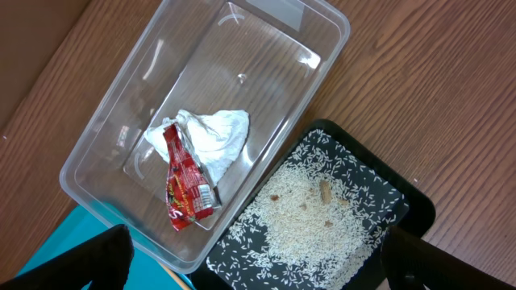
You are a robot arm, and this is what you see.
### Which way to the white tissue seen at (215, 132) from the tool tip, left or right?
That's left.

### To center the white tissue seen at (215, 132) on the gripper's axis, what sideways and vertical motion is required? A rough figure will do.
The alignment correction needed for the white tissue seen at (215, 132) in the gripper's own frame is 5 cm left and 6 cm down.

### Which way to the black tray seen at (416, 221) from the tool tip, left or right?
That's right.

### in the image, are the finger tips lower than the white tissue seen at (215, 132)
Yes.

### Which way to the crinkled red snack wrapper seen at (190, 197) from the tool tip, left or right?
That's left.

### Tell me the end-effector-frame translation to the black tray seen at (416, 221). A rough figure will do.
The fingertips will meet the black tray seen at (416, 221) after a gripper-frame move of 20 cm right, 15 cm down and 18 cm forward.

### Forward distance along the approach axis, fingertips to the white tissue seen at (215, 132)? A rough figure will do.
Around 25 cm to go.

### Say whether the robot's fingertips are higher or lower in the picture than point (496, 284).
The robot's fingertips are higher in the picture.

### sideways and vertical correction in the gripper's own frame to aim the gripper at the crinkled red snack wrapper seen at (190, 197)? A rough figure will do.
The gripper should go 9 cm left and 13 cm down.

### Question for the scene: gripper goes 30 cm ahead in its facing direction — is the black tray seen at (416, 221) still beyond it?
no

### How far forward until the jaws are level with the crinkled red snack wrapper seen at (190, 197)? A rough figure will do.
21 cm from the fingertips.

